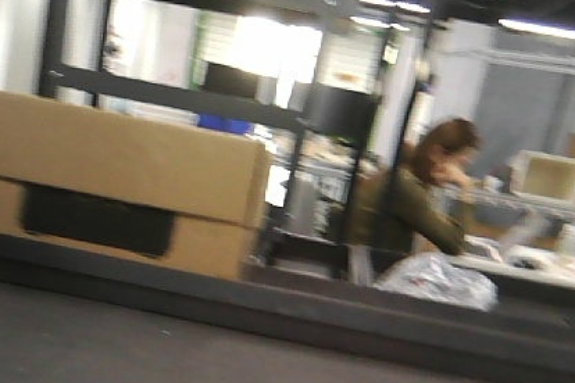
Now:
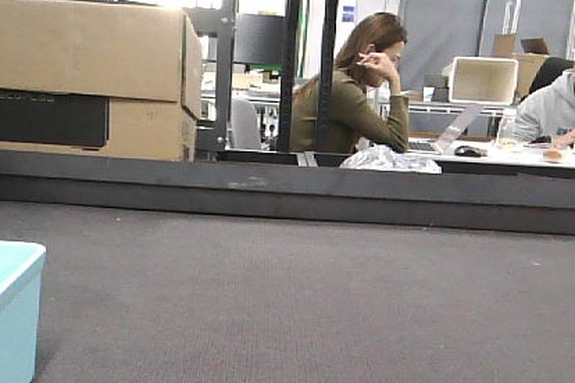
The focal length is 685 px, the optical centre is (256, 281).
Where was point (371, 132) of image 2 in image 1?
[430, 232]
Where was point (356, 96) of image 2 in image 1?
[418, 196]
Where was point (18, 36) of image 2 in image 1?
[101, 147]
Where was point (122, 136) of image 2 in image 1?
[184, 248]
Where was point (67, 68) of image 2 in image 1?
[141, 181]
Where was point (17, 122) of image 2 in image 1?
[87, 224]
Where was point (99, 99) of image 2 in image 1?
[167, 212]
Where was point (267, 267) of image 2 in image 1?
out of view
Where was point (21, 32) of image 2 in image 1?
[104, 143]
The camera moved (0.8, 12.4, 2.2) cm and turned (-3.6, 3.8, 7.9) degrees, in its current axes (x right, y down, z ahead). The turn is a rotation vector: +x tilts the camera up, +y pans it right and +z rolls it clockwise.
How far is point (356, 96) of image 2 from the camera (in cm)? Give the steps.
Match in image 1: (418, 196)
Lens distortion: small
With the camera's turn undone = (418, 196) rotated by (3.6, -3.8, -7.9) degrees = (356, 135)
Parallax in y = 135 - 96 = 39 px
Pixels from centre = 135 - 281 = -146 px
Depth = (focal length · move down - pixels from centre · move ahead) / parallax = (685 · 12.4 - (-146) · 2.2) / 39 = (8494 - (-321.2)) / 39 = 8815.2 / 39 = 226.0 cm
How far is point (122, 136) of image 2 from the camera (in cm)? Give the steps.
Match in image 1: (184, 248)
Lens distortion: small
With the camera's turn undone = (184, 248) rotated by (3.6, -3.8, -7.9) degrees = (130, 218)
Parallax in y = 218 - 136 = 82 px
Pixels from centre = 218 - 281 = -63 px
Depth = (focal length · move down - pixels from centre · move ahead) / parallax = (685 · 12.4 - (-63) · 2.2) / 82 = (8494 - (-138.6)) / 82 = 8632.6 / 82 = 105.3 cm
